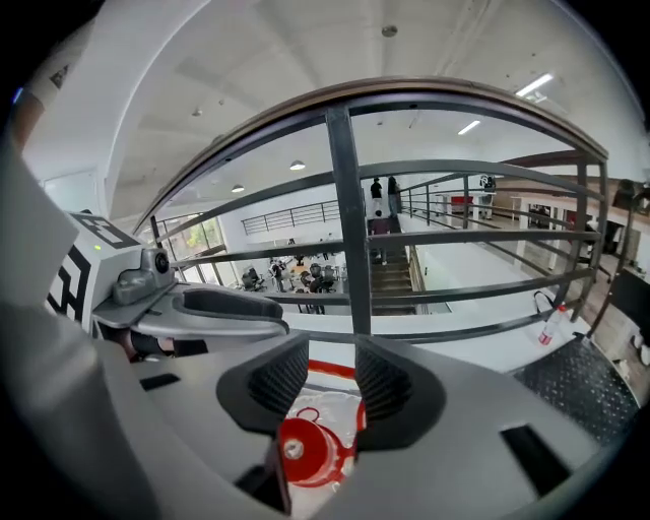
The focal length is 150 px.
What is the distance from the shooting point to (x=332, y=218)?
639.7cm

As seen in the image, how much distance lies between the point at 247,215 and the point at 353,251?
8373mm

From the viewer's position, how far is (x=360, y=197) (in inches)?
13.70

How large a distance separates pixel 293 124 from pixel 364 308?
56.1 centimetres

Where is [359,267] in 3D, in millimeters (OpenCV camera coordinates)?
(82, 18, 408)

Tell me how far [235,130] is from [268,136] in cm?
13.0

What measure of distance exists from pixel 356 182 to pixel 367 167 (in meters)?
0.04

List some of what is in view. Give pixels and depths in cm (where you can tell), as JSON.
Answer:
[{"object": "metal railing", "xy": [350, 224], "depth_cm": 37.6}, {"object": "red cap", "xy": [303, 449]}, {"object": "small bottle", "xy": [549, 325]}, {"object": "cart deck", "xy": [579, 391]}]

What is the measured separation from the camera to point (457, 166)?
0.27 metres

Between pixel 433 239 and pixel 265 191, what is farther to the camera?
pixel 265 191

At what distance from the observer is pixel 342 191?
353 millimetres

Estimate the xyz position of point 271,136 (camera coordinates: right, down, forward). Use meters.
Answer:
(-0.164, -0.360, 0.356)

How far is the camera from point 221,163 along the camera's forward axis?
0.42 metres

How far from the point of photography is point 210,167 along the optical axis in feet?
1.40

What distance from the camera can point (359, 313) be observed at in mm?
460

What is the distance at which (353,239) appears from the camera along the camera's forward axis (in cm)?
38.6
